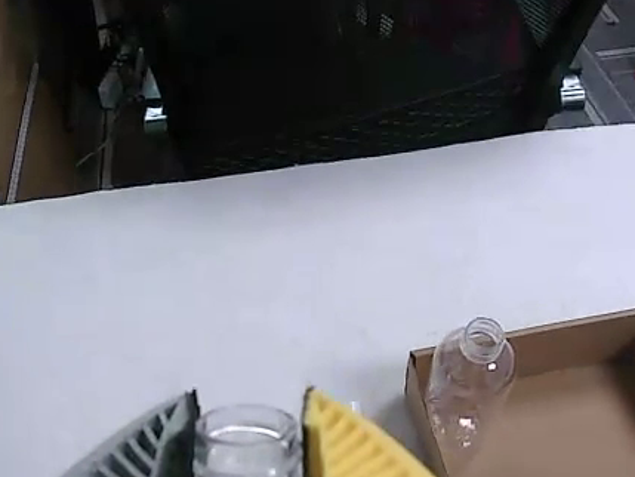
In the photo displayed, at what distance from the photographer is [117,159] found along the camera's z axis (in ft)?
5.448

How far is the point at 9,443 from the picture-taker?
407mm

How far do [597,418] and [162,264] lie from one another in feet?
1.027

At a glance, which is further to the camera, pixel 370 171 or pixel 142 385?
pixel 370 171

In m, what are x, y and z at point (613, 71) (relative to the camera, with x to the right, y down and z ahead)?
(0.756, -0.425, 1.804)

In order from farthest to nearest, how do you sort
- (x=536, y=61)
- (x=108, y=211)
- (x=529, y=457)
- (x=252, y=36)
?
1. (x=536, y=61)
2. (x=252, y=36)
3. (x=108, y=211)
4. (x=529, y=457)

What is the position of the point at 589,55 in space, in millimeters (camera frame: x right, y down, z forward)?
(715, -480, 1852)

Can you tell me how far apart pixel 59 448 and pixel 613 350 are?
35.1cm

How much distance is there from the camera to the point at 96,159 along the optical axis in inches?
64.81

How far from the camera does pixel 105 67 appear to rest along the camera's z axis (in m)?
1.812

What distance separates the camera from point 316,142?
78.0cm

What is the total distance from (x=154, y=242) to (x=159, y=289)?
0.047 meters

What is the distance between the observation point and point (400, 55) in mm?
686

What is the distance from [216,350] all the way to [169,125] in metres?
0.397

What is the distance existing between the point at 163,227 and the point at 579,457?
0.333 meters

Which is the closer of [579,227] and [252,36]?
[579,227]

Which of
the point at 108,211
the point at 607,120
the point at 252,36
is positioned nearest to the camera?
the point at 108,211

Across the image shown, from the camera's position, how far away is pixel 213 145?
30.82 inches

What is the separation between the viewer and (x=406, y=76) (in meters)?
0.717

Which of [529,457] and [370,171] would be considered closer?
[529,457]

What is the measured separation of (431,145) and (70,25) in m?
1.242

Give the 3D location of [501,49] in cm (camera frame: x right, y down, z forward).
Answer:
(18.6, -19.2, 70.9)

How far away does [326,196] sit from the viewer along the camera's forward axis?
0.544 meters
